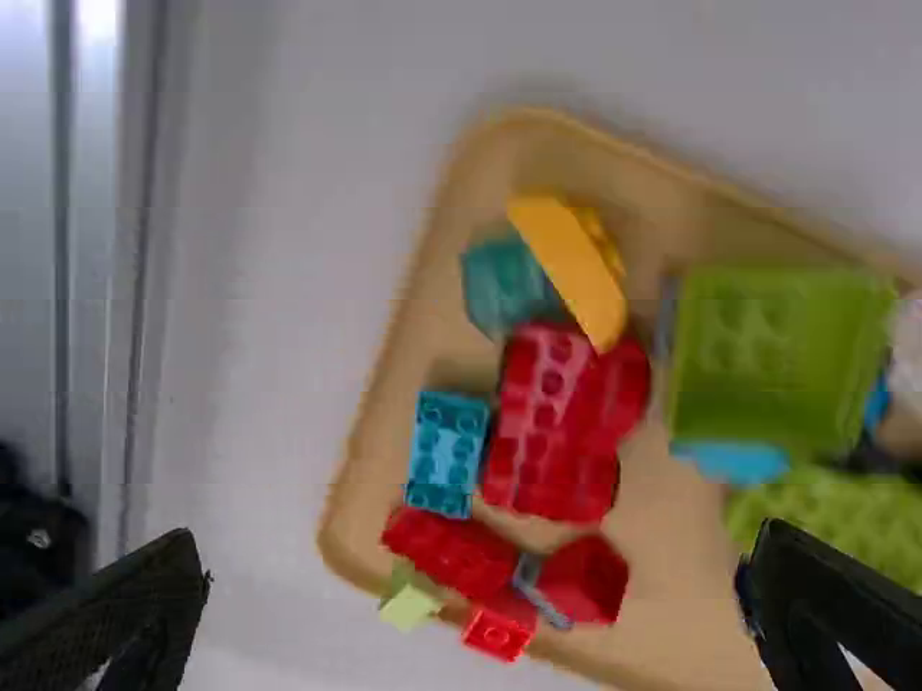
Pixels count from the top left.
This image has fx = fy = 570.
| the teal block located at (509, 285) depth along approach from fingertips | 6 inches. |
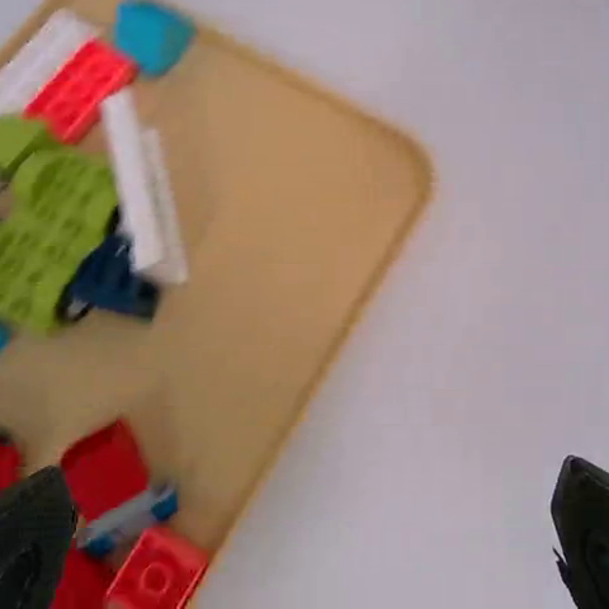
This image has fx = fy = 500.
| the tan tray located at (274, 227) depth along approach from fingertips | 8 inches. |
